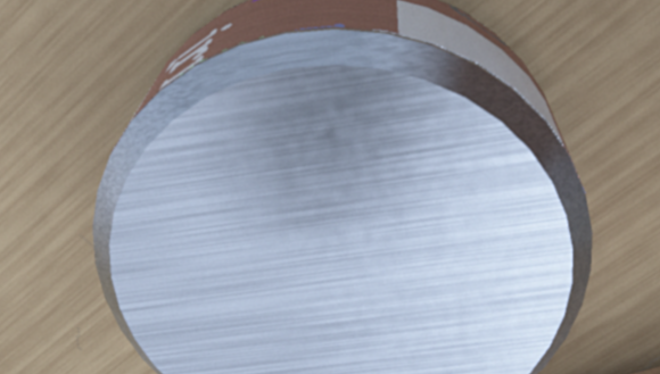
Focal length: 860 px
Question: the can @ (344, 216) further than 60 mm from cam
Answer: yes

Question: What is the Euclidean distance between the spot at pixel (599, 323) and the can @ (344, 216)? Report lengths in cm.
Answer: roughly 8.0 cm

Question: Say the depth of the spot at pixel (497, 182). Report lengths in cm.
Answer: roughly 13.4 cm

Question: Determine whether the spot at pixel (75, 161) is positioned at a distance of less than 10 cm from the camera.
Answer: no

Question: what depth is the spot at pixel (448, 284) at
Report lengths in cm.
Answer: roughly 14.4 cm

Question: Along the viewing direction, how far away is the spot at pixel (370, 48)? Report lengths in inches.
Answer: roughly 5.0 in

